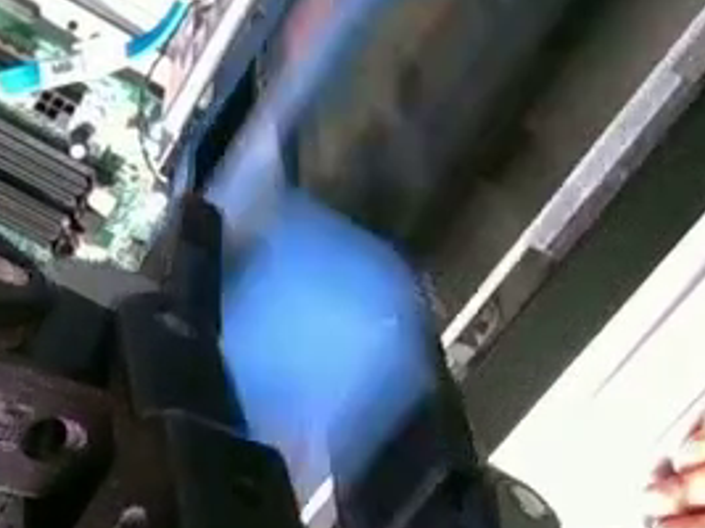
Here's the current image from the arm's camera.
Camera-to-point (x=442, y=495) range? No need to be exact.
about 126 millimeters
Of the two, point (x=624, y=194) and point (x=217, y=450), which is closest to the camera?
point (x=217, y=450)
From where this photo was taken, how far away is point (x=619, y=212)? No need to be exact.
about 231 millimeters
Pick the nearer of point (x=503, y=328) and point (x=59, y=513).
point (x=59, y=513)
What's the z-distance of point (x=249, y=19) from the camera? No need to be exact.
about 229 millimeters
